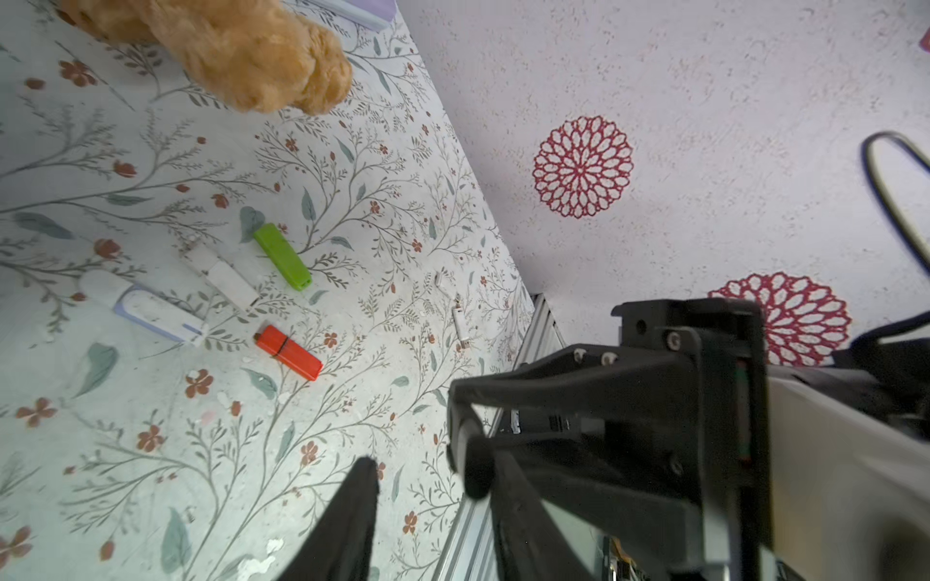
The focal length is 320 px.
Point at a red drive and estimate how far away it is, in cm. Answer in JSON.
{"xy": [287, 352], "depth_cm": 26.8}
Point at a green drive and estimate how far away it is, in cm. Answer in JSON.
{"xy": [283, 256], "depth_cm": 28.6}
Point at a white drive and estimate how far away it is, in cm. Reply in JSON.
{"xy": [220, 277], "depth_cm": 24.5}
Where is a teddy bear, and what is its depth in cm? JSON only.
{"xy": [241, 55], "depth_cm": 18.9}
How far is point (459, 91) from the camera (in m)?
0.647
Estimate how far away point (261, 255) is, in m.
0.281
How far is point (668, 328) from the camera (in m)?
0.128
